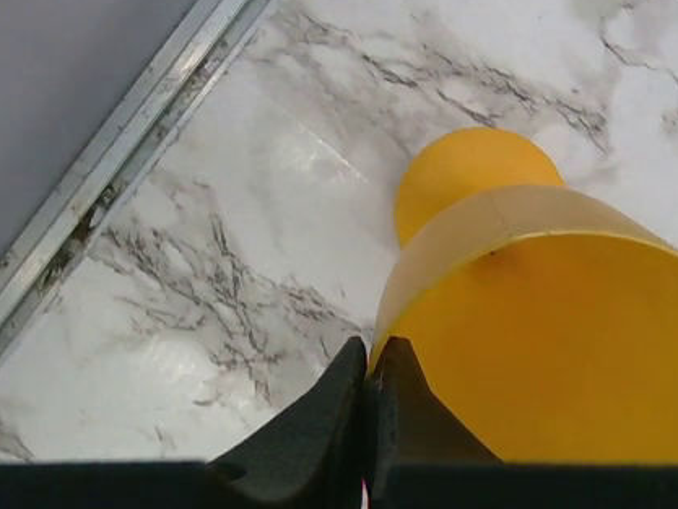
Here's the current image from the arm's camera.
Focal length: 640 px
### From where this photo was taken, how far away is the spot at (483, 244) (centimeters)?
About 13 cm from the camera.

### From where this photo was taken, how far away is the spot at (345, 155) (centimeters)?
About 32 cm from the camera.

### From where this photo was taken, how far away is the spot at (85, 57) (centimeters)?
About 29 cm from the camera.

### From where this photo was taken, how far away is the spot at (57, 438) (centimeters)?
About 33 cm from the camera.

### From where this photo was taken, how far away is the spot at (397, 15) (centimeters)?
About 31 cm from the camera.

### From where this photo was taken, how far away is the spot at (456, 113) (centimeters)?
About 31 cm from the camera.

